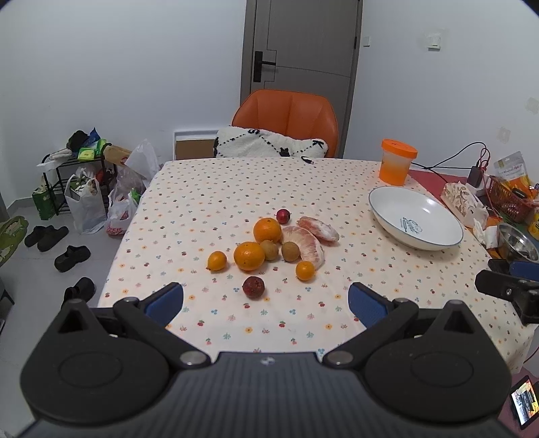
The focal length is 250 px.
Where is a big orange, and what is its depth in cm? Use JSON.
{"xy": [249, 256], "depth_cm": 30.9}
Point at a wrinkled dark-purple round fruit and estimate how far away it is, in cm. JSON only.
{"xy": [253, 286], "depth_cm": 27.9}
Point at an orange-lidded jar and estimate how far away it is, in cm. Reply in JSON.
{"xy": [397, 157], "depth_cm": 55.8}
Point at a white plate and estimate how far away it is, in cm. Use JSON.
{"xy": [408, 215], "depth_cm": 46.3}
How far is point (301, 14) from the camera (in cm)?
130.8
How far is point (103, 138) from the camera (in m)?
1.535
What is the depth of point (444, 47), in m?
0.764
